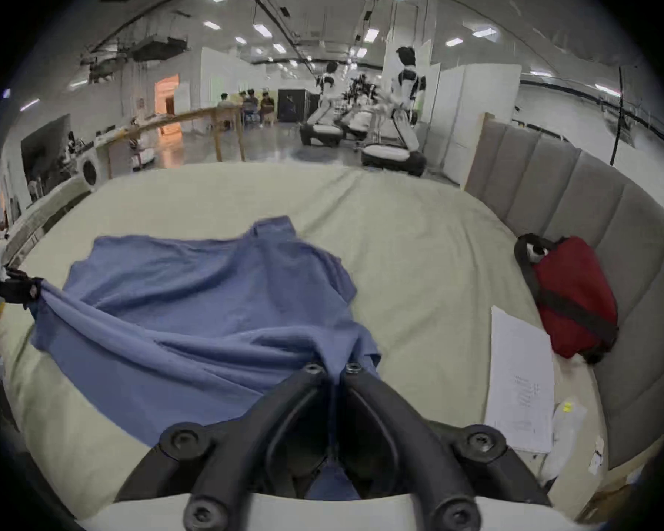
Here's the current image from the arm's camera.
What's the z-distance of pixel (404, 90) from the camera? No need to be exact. 1475 mm
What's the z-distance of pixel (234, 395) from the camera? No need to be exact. 147 mm
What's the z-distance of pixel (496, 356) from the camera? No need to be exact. 211 mm
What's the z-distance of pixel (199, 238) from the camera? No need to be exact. 354 mm
